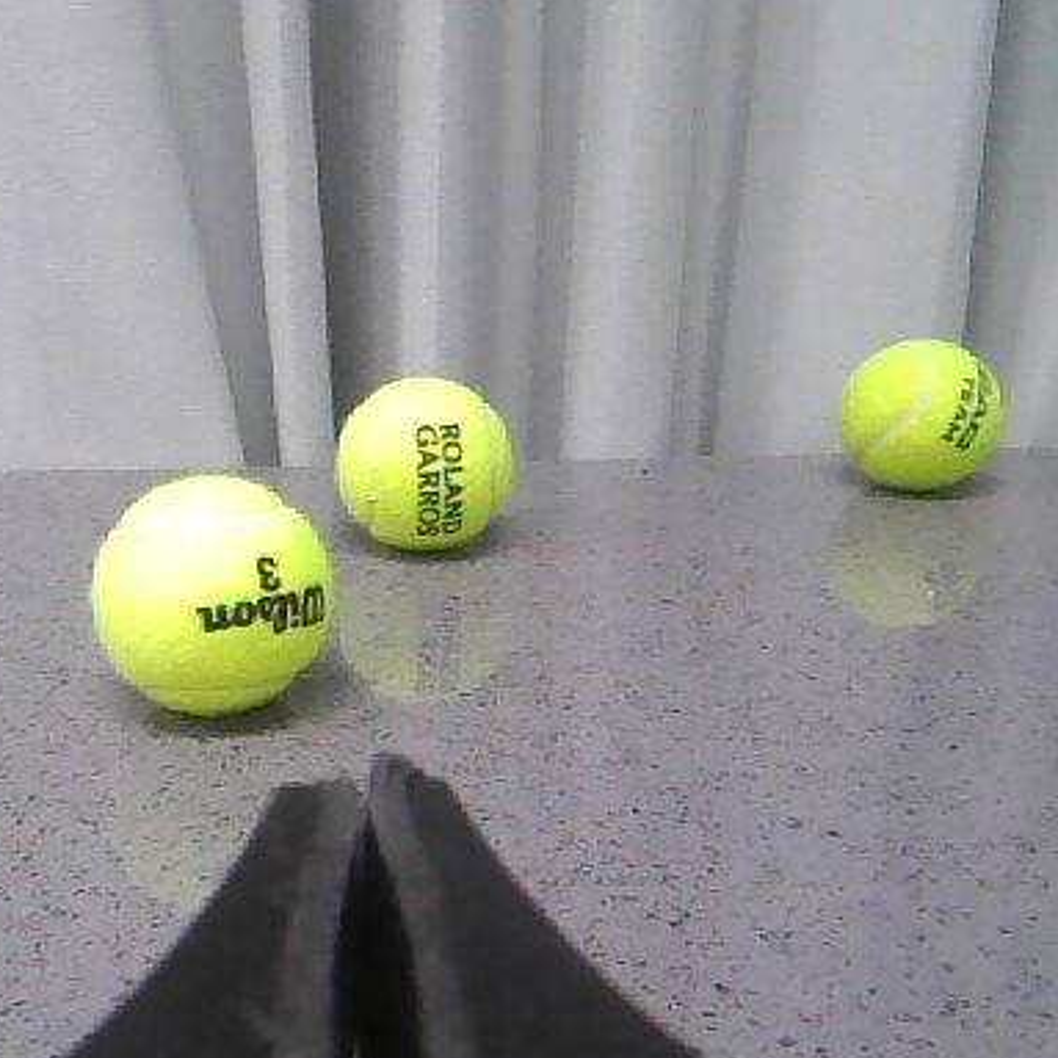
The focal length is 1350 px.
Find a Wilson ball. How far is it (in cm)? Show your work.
Pixel: (211, 573)
Edge pixels: (131, 682), (291, 507)
Size in the image = sqrt((291 - 131)**2 + (682 - 507)**2) = 237 px
True size ~ 6.7 cm
Depth = focal length * true size / size in the image = 1350 * 6.7 / 237 = 38.2 cm
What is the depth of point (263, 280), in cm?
65.7
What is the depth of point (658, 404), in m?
0.67
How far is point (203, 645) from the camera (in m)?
0.36
